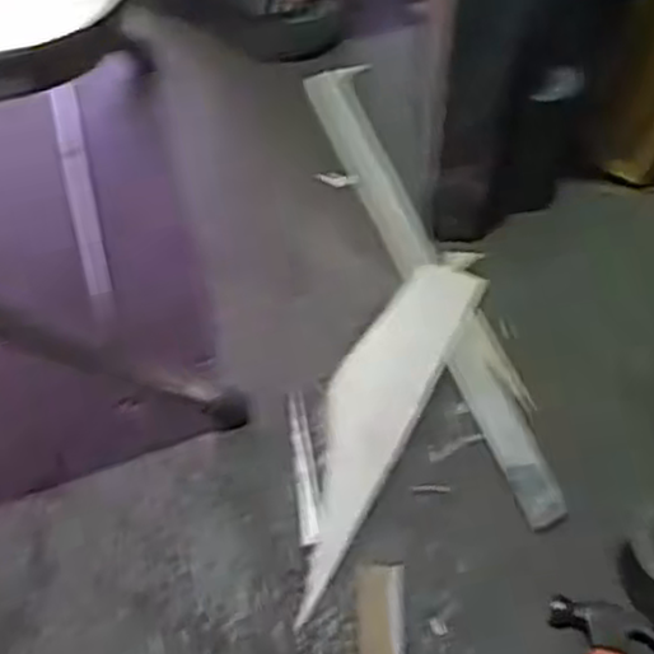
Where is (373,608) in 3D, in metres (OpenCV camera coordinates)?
(0.036, 0.209, 0.718)

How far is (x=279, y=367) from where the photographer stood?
0.815 meters

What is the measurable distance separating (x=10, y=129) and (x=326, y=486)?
407 millimetres

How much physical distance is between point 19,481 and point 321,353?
259mm

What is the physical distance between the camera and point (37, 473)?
2.515 feet

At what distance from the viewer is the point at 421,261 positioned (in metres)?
0.846

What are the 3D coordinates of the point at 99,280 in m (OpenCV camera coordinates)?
(-0.166, -0.035, 0.706)

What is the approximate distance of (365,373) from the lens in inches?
31.75

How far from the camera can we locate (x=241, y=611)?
2.409 feet

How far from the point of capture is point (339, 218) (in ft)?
2.894

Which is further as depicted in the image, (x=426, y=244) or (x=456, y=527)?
(x=426, y=244)

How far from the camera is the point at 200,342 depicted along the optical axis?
0.824 m

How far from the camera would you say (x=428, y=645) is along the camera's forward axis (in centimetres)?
71.6

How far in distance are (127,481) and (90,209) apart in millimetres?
215

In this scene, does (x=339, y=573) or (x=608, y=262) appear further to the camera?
(x=608, y=262)

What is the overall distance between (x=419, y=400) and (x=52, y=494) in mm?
299

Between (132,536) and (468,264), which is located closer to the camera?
(132,536)

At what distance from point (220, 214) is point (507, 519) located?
38.2 cm

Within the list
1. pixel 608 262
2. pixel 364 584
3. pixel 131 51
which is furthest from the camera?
pixel 131 51

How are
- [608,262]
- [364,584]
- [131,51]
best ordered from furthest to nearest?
[131,51] > [608,262] > [364,584]

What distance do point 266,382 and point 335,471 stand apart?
96mm

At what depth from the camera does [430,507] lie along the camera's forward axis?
0.758 m

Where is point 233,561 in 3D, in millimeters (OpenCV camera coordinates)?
(-71, 180, 749)
